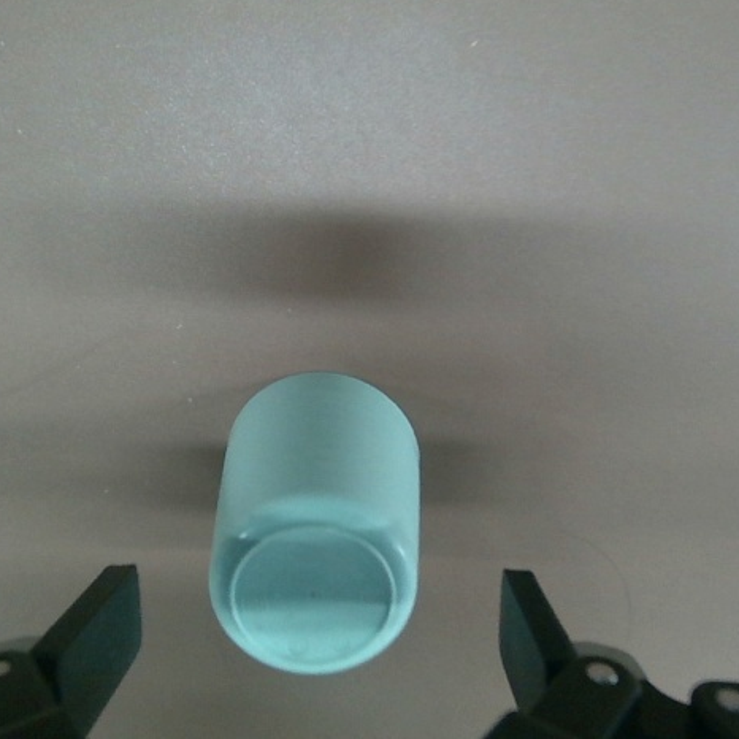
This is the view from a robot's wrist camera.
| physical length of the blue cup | 10.1 cm |
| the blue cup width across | 5.8 cm |
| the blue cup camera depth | 16.0 cm |
